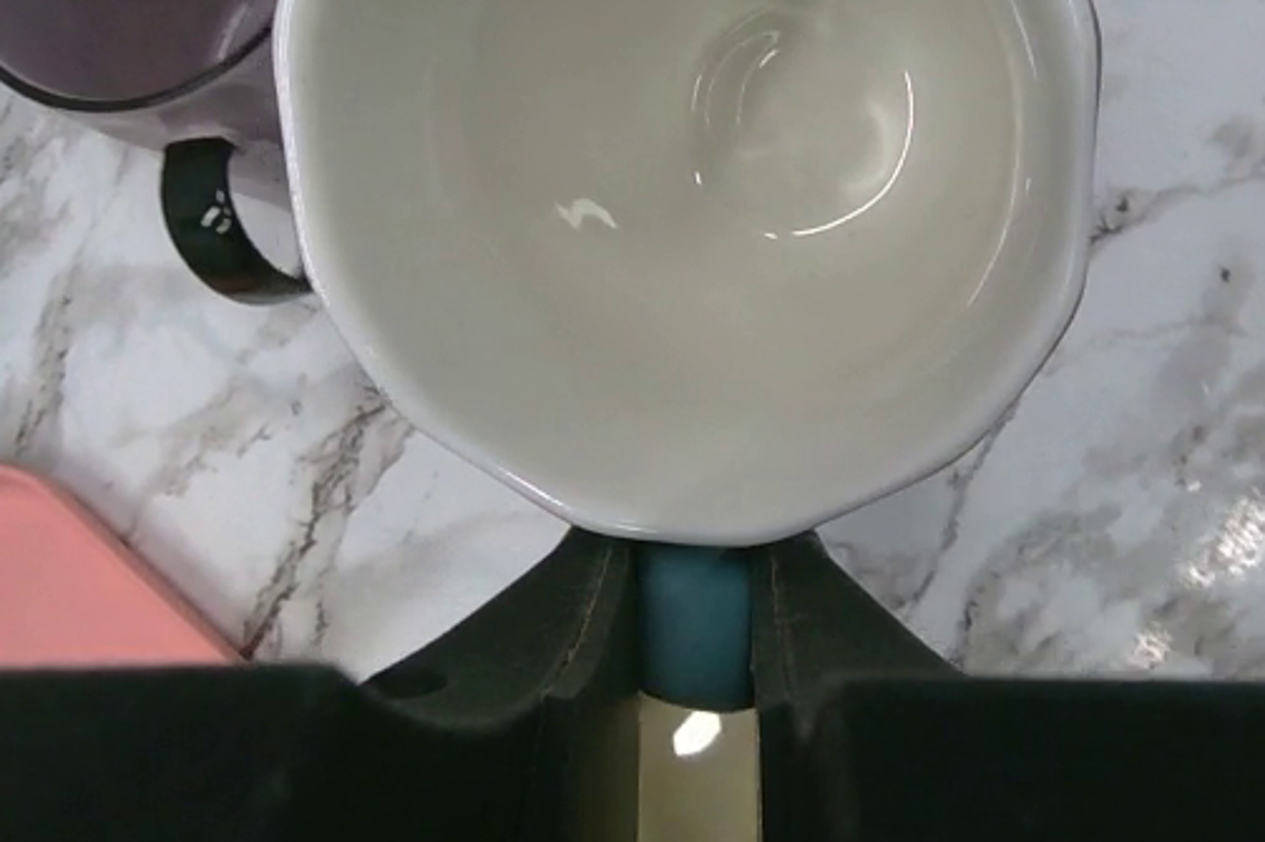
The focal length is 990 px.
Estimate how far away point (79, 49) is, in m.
0.219
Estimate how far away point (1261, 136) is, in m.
0.253
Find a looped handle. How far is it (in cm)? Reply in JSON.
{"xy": [215, 245], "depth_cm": 20.2}
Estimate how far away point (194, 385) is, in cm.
27.9
